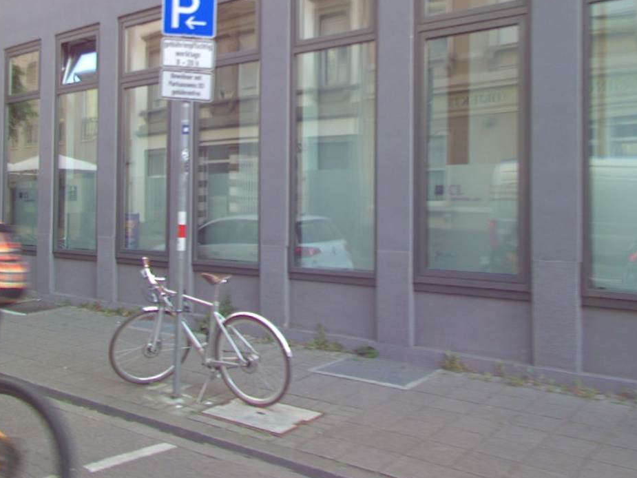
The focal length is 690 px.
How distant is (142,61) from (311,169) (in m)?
3.29

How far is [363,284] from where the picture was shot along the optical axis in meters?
6.77

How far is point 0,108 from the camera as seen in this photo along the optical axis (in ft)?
34.1

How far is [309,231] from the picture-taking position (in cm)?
739

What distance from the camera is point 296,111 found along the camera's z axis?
7.26 m

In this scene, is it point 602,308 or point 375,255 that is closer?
point 602,308

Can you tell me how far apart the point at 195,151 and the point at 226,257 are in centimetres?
364

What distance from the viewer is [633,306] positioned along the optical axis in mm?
5460

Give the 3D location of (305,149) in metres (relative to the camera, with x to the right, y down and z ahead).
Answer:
(-0.15, -0.94, 7.35)

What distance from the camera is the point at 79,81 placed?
9442 millimetres

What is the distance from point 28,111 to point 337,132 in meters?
7.15

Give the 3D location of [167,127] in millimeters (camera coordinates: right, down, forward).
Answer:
(-1855, -1338, 8232)

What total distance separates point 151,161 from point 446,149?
4.34 m

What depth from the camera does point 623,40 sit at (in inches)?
215

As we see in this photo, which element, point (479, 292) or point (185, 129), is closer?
point (479, 292)

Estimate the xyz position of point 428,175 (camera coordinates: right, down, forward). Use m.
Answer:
(0.99, -0.56, 6.35)

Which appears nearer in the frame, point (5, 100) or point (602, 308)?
point (602, 308)

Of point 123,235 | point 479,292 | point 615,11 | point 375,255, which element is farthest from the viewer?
point 123,235

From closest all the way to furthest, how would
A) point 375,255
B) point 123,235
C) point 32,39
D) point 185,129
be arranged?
point 375,255 → point 185,129 → point 123,235 → point 32,39

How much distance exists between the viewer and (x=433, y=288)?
21.0 ft

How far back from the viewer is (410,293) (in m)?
6.41

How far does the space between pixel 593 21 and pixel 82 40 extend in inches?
288

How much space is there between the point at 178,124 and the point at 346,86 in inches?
81.9
